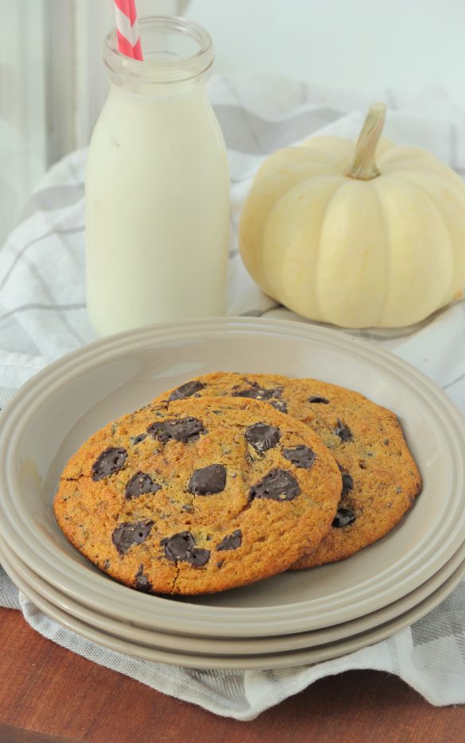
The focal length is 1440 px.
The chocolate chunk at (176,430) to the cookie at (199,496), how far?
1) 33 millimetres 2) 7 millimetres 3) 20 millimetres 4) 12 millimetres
1) 33 millimetres

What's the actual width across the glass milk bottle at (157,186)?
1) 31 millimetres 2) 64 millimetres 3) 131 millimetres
2) 64 millimetres

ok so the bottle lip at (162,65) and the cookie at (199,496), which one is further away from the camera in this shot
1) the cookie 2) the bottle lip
2) the bottle lip

